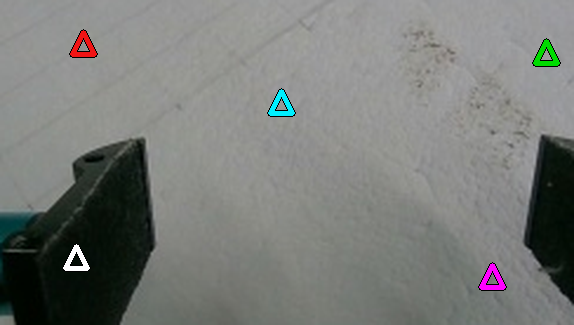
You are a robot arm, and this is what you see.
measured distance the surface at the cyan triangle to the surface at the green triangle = 8.1 centimetres
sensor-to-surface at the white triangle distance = 7.0 centimetres
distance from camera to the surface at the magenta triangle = 12.0 centimetres
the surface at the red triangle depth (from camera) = 16.2 centimetres
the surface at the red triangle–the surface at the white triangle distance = 11.2 centimetres
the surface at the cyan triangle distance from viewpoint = 14.7 centimetres
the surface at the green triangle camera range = 15.1 centimetres
